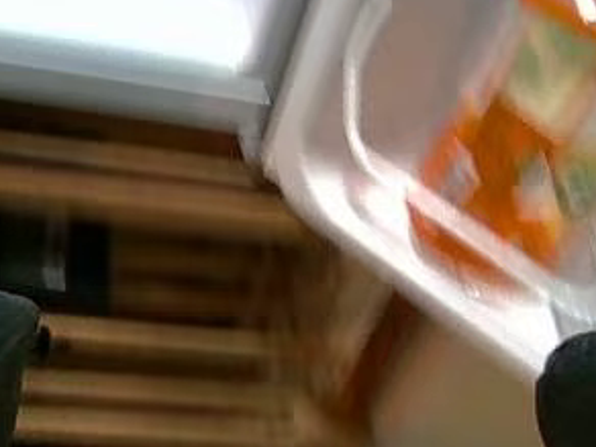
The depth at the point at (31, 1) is 16.5 inches.
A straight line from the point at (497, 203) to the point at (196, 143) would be 8.5 inches long.
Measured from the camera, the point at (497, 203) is 9.7 inches away.
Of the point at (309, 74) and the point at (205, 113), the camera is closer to the point at (309, 74).
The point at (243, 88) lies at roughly 16.3 inches from the camera.
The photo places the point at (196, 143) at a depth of 16.9 inches.
